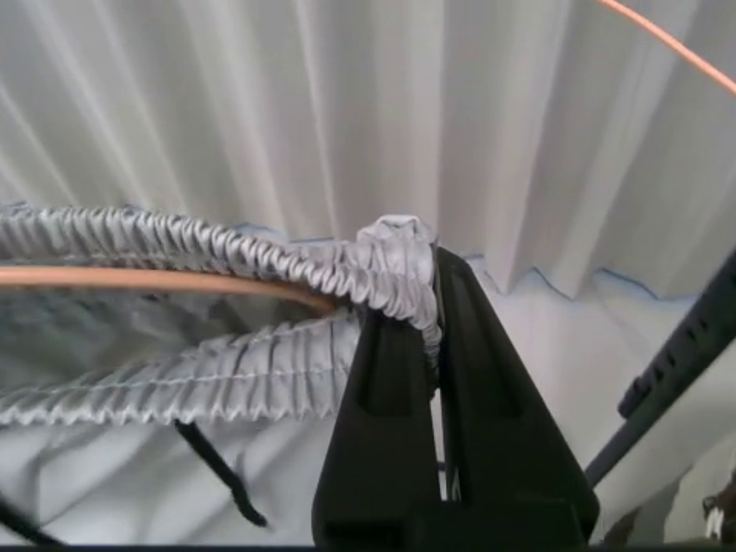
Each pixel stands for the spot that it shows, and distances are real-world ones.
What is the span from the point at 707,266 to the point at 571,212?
1.209 feet

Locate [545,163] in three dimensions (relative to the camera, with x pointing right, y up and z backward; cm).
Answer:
(35.7, 22.8, -99.0)

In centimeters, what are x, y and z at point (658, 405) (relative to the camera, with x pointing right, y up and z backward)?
(30.9, -13.8, -51.5)

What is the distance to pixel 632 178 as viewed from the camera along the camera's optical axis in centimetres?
98.4

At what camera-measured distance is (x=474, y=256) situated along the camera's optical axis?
4.320ft

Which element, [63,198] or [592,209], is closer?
[592,209]

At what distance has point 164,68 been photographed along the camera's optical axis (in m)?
1.088

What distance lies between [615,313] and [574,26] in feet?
2.355

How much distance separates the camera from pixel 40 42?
3.795 feet

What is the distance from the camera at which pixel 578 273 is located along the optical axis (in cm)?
117.2

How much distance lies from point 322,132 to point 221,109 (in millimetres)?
277

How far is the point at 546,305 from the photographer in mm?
1250

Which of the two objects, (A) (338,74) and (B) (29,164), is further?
(B) (29,164)

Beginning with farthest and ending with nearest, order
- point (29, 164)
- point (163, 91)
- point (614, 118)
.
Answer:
point (29, 164) → point (163, 91) → point (614, 118)

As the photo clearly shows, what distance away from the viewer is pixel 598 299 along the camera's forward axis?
1259 mm

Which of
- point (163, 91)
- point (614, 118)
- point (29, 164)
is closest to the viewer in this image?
point (614, 118)

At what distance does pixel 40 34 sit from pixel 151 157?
34.6 cm

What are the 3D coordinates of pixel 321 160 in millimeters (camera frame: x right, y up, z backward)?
(-114, 280, -1200)

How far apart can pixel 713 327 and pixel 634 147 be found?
24.03 inches

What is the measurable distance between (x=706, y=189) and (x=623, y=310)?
14.35 inches

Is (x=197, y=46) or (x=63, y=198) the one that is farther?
(x=63, y=198)

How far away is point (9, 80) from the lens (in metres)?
1.175

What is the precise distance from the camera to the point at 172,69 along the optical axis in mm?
1097
